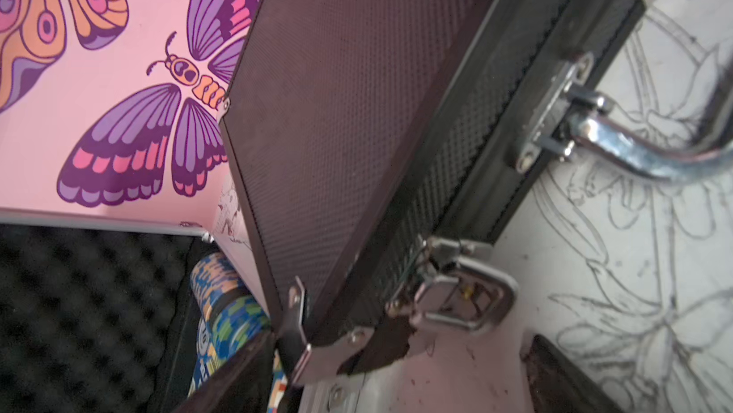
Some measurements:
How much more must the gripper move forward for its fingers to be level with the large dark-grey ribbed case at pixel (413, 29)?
About 2.7 cm along the axis.
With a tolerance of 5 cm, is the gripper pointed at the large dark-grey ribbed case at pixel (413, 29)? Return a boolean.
false
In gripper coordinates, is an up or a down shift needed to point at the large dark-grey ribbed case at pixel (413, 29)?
It's up in the gripper's frame.
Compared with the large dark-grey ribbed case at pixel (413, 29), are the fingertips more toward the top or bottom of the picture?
The fingertips are closer to the bottom edge than the large dark-grey ribbed case at pixel (413, 29).
